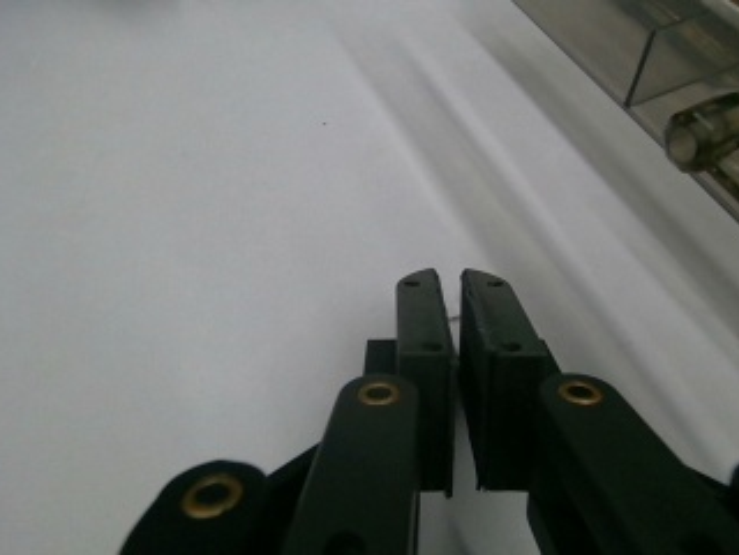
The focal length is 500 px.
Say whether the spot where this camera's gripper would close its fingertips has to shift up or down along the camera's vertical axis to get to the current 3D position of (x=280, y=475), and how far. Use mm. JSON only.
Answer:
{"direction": "down", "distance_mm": 18}

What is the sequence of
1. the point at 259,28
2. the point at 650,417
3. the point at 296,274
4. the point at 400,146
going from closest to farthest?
the point at 650,417
the point at 296,274
the point at 400,146
the point at 259,28

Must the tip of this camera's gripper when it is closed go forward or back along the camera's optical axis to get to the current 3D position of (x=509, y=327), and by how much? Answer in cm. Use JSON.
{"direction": "back", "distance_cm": 3.4}

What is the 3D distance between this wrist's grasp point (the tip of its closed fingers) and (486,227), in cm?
2.9

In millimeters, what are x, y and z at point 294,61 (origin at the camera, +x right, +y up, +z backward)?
(-25, 73, -170)

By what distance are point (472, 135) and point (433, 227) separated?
0.037 m

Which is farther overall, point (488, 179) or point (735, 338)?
point (488, 179)

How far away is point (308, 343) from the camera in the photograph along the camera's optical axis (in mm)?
115

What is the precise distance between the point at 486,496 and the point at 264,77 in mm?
142

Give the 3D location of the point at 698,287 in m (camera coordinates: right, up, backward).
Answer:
(0.079, -0.003, -0.114)

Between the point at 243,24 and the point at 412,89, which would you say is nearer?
the point at 412,89

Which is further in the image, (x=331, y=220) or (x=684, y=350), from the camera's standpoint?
(x=331, y=220)

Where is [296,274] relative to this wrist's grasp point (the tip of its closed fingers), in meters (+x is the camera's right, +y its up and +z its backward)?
(-0.035, 0.007, -0.013)

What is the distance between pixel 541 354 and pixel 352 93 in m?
0.117

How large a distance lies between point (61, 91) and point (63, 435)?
11.7 centimetres

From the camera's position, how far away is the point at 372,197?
0.136 metres

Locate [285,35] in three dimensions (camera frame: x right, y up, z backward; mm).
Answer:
(-29, 85, -178)

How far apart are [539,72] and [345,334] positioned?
0.361 ft

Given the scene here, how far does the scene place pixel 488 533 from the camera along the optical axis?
8.5cm

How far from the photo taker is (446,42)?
0.171m

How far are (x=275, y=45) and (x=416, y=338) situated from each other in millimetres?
139

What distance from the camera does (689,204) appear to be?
0.419 feet

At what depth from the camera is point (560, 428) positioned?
59mm

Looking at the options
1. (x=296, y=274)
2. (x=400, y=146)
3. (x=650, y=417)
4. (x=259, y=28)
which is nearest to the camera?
(x=650, y=417)

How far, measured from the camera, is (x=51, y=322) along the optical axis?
0.123 m

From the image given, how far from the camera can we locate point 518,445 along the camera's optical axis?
0.073 meters

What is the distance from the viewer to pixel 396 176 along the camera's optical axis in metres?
0.139
